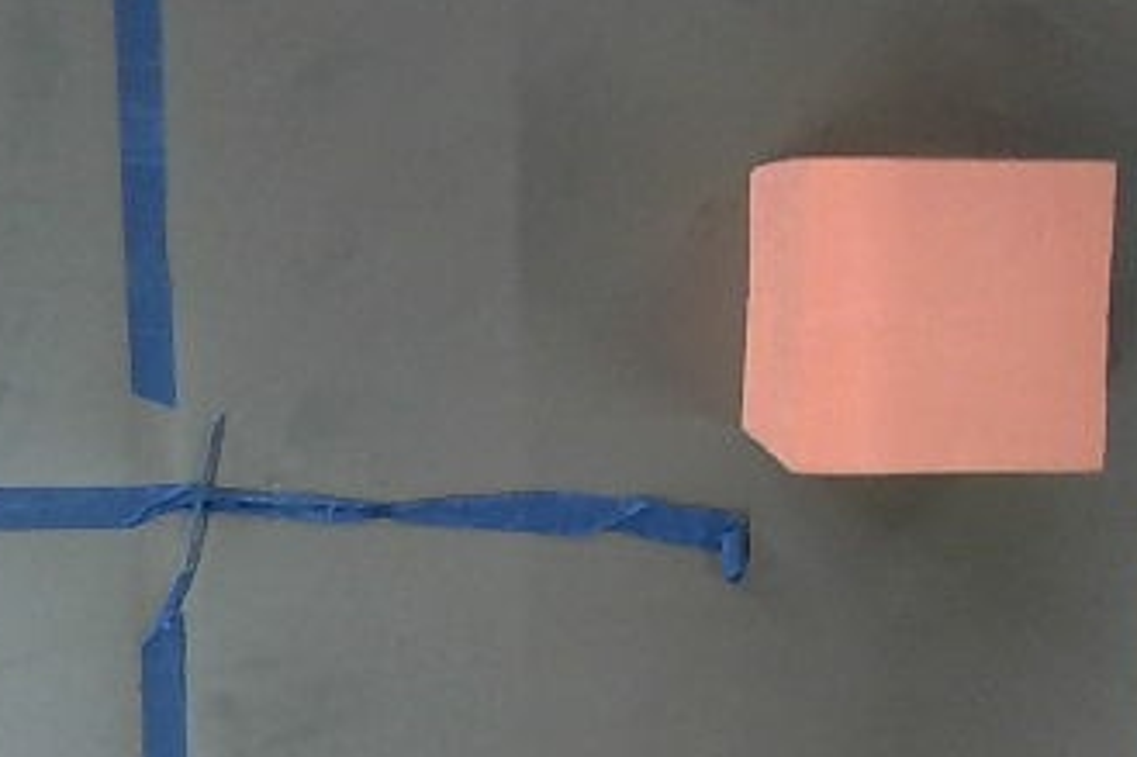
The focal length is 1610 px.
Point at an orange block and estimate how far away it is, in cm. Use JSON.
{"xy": [927, 295], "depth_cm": 30.4}
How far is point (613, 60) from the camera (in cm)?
35.3
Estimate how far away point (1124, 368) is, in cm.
37.1
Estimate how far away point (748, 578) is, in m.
0.374
